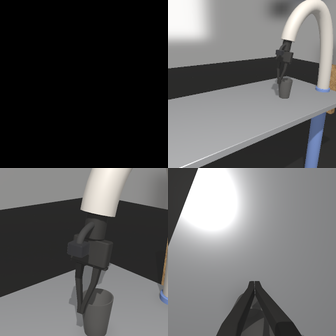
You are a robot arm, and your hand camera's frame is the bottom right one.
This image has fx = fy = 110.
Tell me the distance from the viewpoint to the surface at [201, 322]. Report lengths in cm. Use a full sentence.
The z-distance from the camera to the surface at [201, 322] is 24.5 centimetres.
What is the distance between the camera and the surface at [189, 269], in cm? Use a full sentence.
The distance between the lens and the surface at [189, 269] is 24.9 centimetres.
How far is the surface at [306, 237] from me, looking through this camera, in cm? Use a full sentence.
The camera is separated from the surface at [306, 237] by 27.5 centimetres.
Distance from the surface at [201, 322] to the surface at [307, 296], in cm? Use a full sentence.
The Euclidean distance from the surface at [307, 296] to the surface at [201, 322] measures 25.9 centimetres.
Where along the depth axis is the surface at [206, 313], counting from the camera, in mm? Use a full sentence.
The surface at [206, 313] lies at roughly 246 millimetres from the camera.
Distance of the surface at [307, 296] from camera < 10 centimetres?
No
